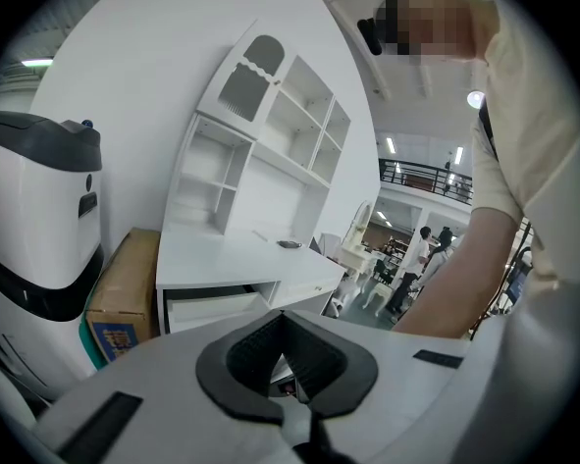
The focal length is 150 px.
Report the depth value at the point at 287,200. Roughly is fine. Spell it out.

forty-eight inches

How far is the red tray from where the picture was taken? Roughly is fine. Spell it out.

no red tray in view

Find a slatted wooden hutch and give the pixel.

slatted wooden hutch not visible

Which is closer to where the photo was taken from, the point at 307,301 or the point at 411,228?

the point at 307,301

Locate a white shelf hutch with one point.

262,151

